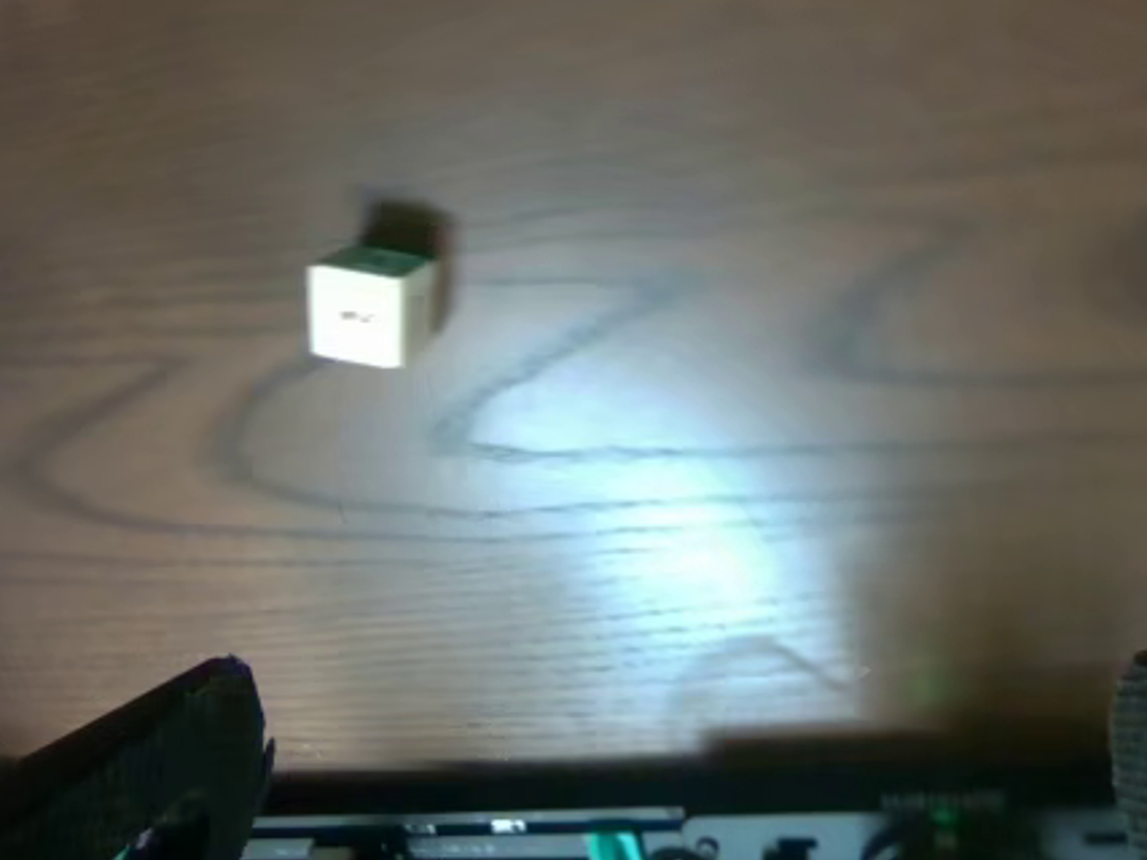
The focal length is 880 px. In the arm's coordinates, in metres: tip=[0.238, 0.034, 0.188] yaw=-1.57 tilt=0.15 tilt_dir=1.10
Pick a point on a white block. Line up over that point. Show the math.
White block: pixel (369, 283)
Spot straight below the gripper: (760, 290)
Error right in the image: about -0.120 m
Error up in the image: about 0.005 m
Image right, in the arm's axes = (cos(yaw), sin(yaw)) = (cos(-1.57), sin(-1.57)) = (0.001, -1.000)
Image up, in the arm's axes = (-sin(yaw), cos(yaw)) = (1.000, 0.001)
Move = error right * image right + error up * image up = -0.120 * (0.001, -1.000) + 0.005 * (1.000, 0.001) = (0.005, 0.120) m
Target = tip + move = (0.238, 0.034) + (0.005, 0.120) = (0.243, 0.154) m
Distance to move = sqrt(0.005^2 + 0.120^2) = 0.120 m
Lined up already (within 0.02 m)? 0.120 >= 0.02, so no
